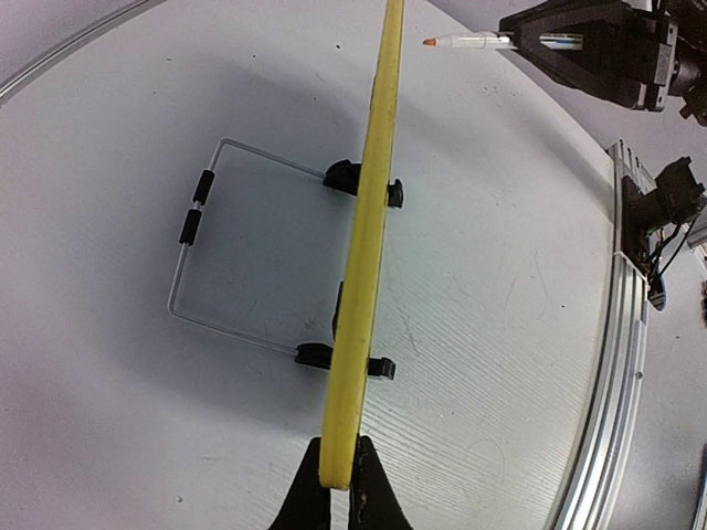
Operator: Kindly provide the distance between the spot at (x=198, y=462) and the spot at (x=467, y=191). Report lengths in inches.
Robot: 14.3 in
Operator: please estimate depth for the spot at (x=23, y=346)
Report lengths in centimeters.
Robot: 19.6 cm
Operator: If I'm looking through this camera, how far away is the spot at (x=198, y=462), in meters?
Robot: 0.215 m
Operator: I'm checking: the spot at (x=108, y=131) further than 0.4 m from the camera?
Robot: no
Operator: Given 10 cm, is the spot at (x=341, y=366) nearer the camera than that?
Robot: yes
